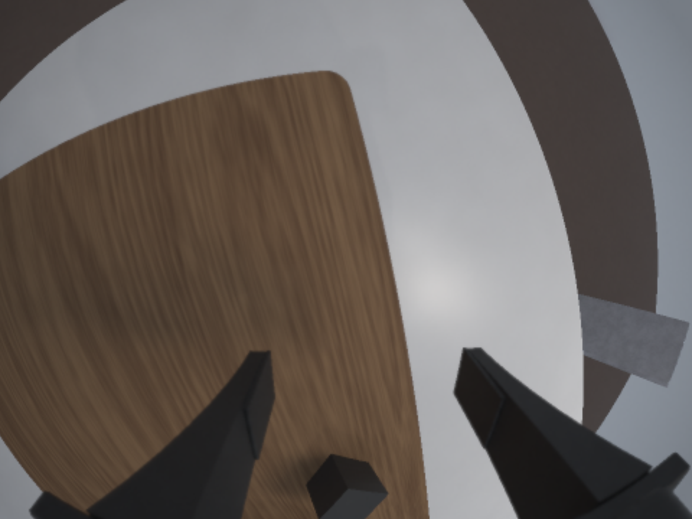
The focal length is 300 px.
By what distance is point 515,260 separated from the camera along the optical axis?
5.91 inches

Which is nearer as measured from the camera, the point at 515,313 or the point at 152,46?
the point at 152,46

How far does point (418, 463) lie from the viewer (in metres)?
0.148

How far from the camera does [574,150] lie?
5.263 ft

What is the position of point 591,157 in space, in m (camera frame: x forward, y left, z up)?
(1.713, -1.927, 0.793)

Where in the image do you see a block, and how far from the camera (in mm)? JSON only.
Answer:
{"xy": [345, 490], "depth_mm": 103}

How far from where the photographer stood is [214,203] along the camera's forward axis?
0.096 meters

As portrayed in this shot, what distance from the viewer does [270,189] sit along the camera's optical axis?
103 millimetres

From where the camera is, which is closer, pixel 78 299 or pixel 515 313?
pixel 78 299

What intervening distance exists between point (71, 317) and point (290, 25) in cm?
14.5

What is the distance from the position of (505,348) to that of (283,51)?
0.189 meters

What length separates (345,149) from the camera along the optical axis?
0.110m

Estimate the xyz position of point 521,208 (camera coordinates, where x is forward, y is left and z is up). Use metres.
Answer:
(0.147, -0.098, 0.029)

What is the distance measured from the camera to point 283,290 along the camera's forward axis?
0.109m

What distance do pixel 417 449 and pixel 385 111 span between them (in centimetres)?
17.3

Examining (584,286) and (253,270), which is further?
(584,286)

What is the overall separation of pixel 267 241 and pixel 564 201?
2113 millimetres

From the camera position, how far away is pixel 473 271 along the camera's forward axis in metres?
0.139
